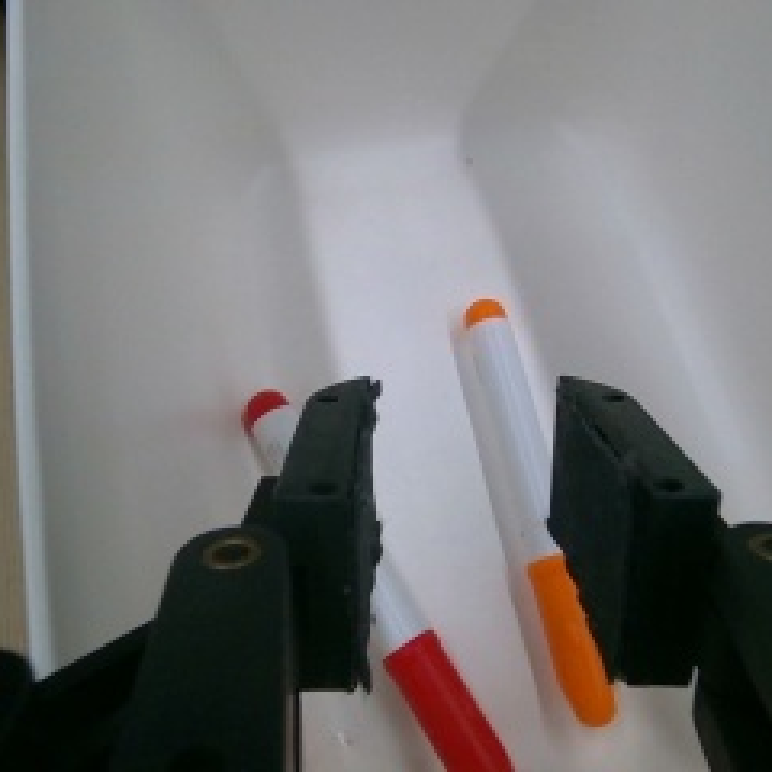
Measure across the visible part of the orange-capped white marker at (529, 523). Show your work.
Real size ≈ 13.9 cm
Endpoints: (468, 306), (586, 724)
Apparent size = sqrt((586 - 468)^2 + (724 - 306)^2) = 434 px
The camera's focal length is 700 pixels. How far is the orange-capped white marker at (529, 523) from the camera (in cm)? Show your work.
Depth = focal length * real size / apparent size = 700 * 13.9 / 434 = 22.4 cm
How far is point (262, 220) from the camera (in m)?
0.26
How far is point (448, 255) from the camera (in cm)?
26.3
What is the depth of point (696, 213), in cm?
24.4
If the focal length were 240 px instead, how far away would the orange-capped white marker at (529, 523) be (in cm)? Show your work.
Depth = focal length * real size / apparent size = 240 * 13.9 / 434 = 7.7 cm
